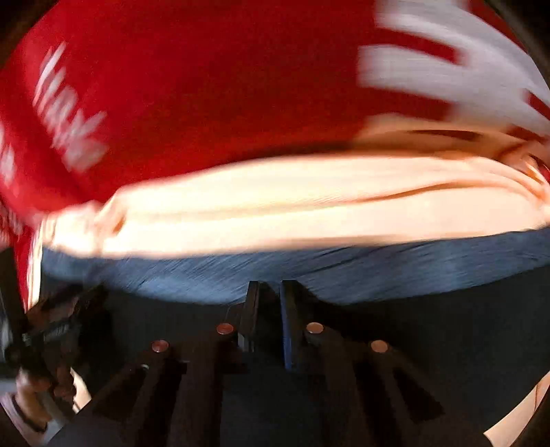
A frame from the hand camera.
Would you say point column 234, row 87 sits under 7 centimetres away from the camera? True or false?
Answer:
false
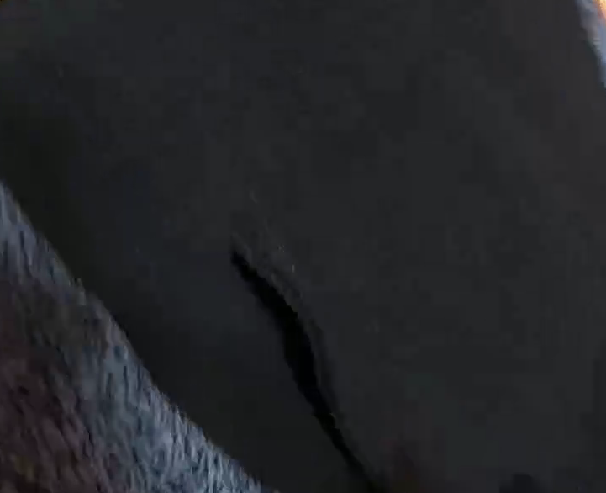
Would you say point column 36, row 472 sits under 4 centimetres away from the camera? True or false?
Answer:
false
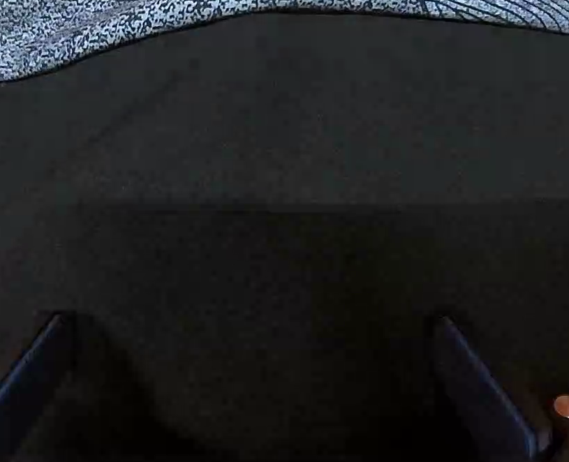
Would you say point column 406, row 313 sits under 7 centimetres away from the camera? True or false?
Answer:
false
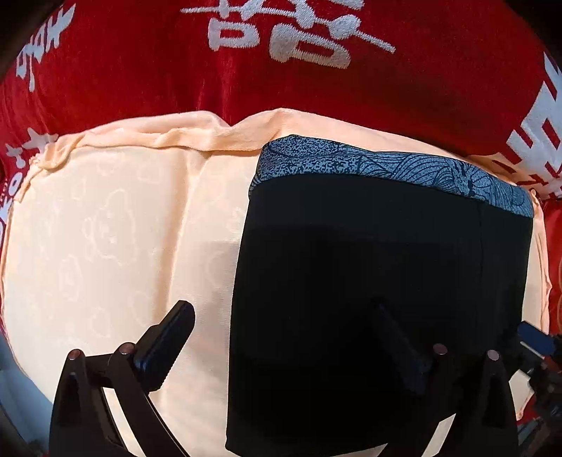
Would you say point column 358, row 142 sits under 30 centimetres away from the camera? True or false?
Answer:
true
